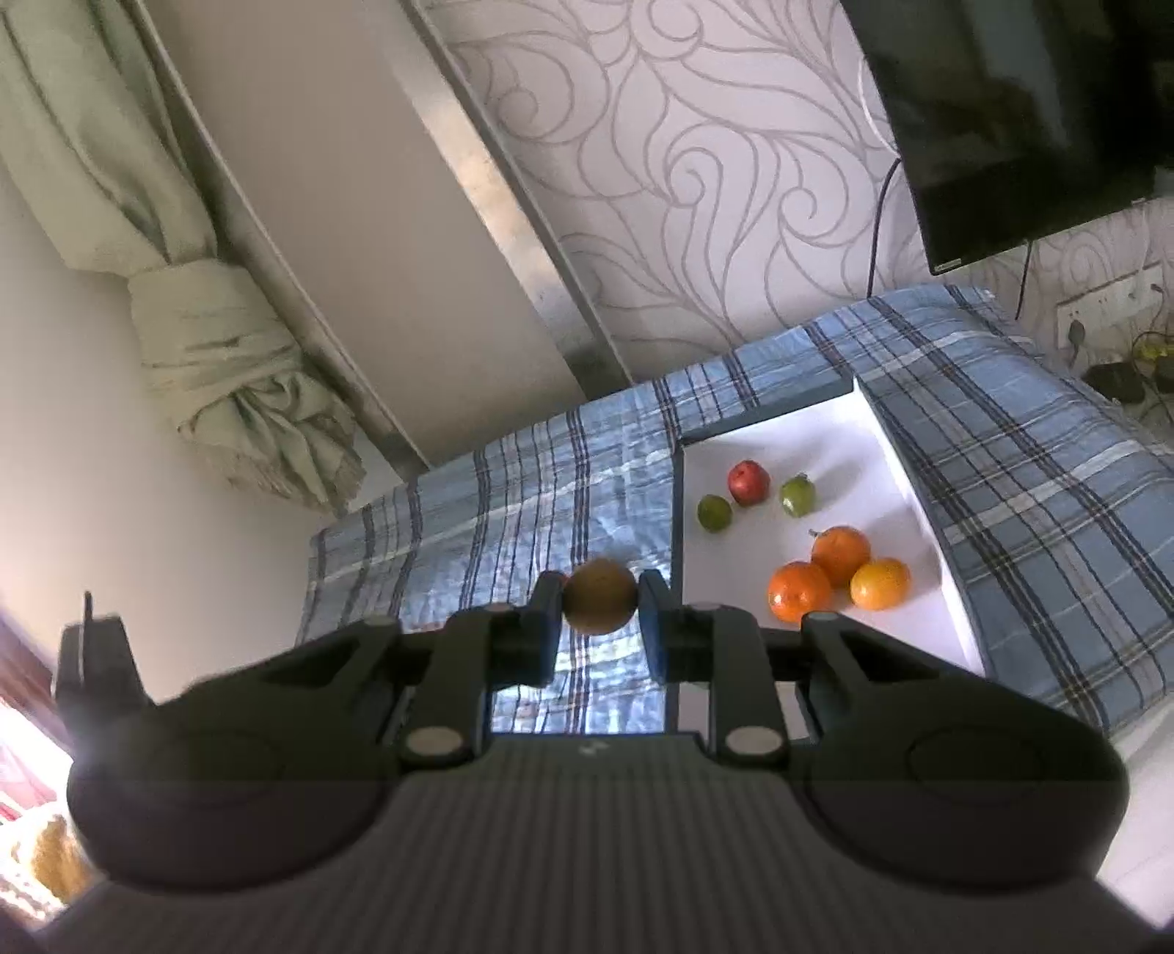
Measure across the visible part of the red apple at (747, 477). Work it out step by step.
Physical span ≈ 3.5 cm
Edge pixels: (742, 462), (756, 504)
Span in pixels = √((756 - 742)² + (504 - 462)²) = 44 px
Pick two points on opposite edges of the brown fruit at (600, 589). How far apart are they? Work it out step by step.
Physical span ≈ 2.0 cm
Edge pixels: (600, 558), (600, 635)
Span in pixels = 635 - 558 = 77 px
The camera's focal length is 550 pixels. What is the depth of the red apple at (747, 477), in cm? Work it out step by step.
Distance from the camera = focal length · physical span / span in pixels = 550 · 3.5 / 44 = 43.8 cm
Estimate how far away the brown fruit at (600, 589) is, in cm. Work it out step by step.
Distance from the camera = focal length · physical span / span in pixels = 550 · 2.0 / 77 = 14.3 cm
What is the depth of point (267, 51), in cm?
47.2
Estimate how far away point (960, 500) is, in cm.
32.3
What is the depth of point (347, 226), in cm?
62.5
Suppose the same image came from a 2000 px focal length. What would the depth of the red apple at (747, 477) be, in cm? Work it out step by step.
Distance from the camera = focal length · physical span / span in pixels = 2000 · 3.5 / 44 = 159.1 cm
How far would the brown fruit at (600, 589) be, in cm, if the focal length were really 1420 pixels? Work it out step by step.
Distance from the camera = focal length · physical span / span in pixels = 1420 · 2.0 / 77 = 36.9 cm
